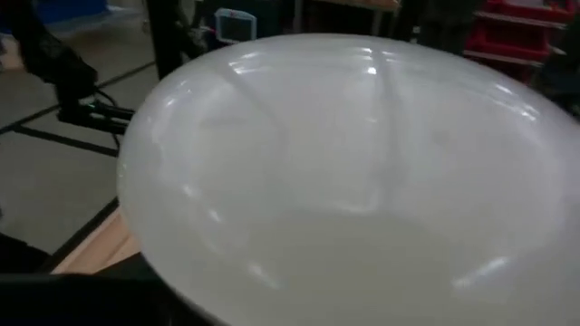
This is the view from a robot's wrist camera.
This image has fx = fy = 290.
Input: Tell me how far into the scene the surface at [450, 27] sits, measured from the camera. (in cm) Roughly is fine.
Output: 25 centimeters
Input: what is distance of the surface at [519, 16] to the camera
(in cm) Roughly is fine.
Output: 251 centimeters
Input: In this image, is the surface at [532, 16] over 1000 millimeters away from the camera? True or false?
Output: true
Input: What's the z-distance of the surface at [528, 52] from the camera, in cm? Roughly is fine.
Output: 260 centimeters
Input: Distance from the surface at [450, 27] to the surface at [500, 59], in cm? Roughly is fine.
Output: 314 centimeters
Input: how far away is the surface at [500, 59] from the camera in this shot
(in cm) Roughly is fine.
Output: 268 centimeters
